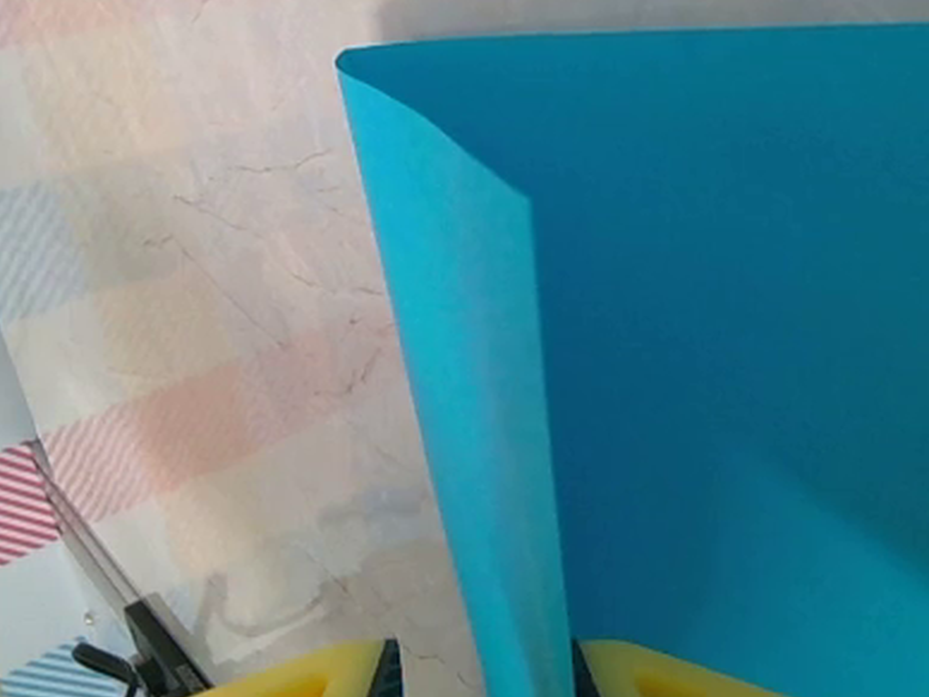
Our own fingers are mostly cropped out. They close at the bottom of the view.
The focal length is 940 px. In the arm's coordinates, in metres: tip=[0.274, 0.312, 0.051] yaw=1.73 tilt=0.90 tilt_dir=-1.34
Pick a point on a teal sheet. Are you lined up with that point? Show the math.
Teal sheet: pixel (729, 281)
Where the gripper would land, going straight down: (707, 533)
Error right in the picture: about -0.002 m
Error up in the picture: about 0.033 m
Picture right, in the arm's axes = (cos(yaw), sin(yaw)) = (cos(1.73), sin(1.73)) = (-0.159, 0.987)
Picture up, in the arm's axes = (-sin(yaw), cos(yaw)) = (-0.987, -0.159)
Move = error right * picture right + error up * picture up = -0.002 * (-0.159, 0.987) + 0.033 * (-0.987, -0.159) = (-0.032, -0.007) m
Target = tip + move = (0.274, 0.312) + (-0.032, -0.007) = (0.242, 0.305) m
Length of the move = sqrt((-0.032)^2 + (-0.007)^2) = 0.033 m
Lined up (within 0.02 m)? 0.033 >= 0.02, so no
